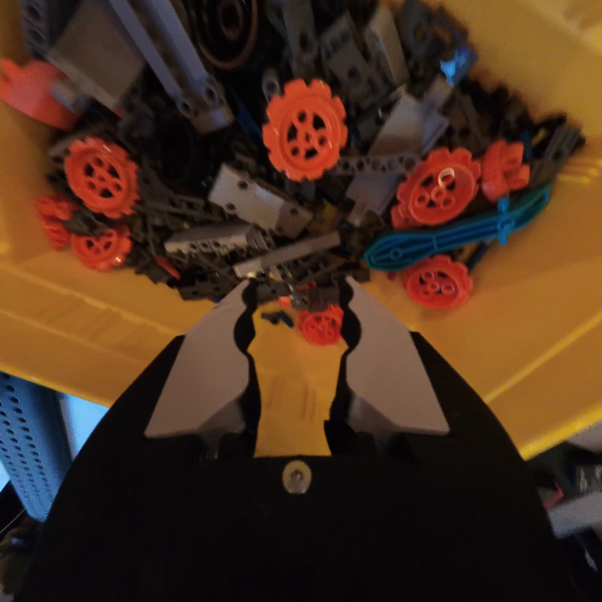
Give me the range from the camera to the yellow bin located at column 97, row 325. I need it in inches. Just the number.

6

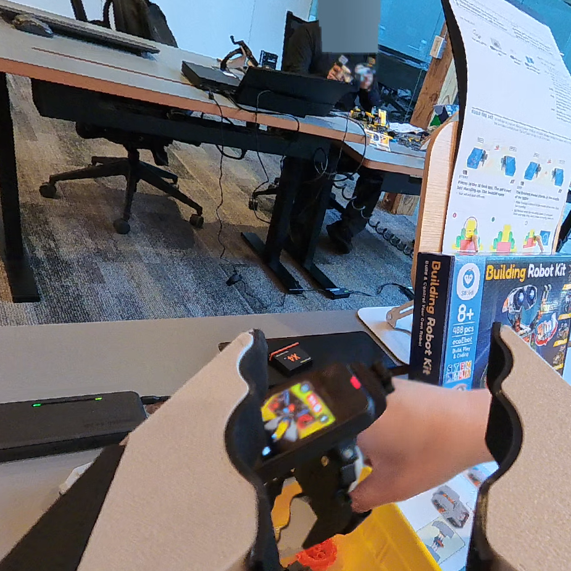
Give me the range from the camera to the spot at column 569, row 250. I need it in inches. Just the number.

170

